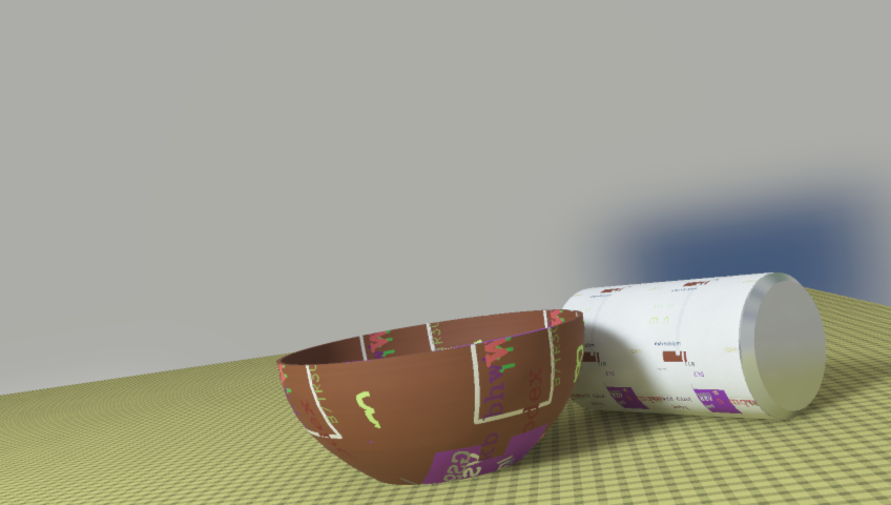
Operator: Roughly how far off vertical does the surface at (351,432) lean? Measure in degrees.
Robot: 29
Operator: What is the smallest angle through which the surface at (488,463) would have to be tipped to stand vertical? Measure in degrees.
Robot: 51
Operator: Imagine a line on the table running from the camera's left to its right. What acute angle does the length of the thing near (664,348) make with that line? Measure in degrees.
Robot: 51
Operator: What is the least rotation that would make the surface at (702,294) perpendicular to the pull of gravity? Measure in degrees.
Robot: 32
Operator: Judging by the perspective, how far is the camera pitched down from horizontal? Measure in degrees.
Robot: 0
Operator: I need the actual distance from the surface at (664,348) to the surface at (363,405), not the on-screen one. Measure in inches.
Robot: 5.8
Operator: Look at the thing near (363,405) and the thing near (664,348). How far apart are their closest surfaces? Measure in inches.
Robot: 0.3
